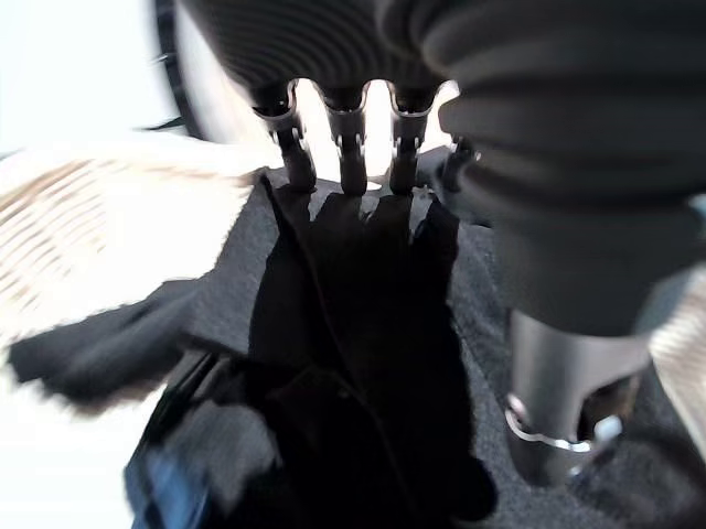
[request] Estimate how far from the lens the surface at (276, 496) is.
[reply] Roughly 11.4 cm.
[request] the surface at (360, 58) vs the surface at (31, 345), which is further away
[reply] The surface at (31, 345) is deeper.
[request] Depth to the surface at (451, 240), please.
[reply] Roughly 16.2 cm from the viewpoint.
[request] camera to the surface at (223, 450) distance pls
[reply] Somewhere near 12.0 cm.
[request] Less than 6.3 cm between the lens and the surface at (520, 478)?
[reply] no
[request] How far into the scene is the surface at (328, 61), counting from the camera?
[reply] Looks like 7.7 cm.
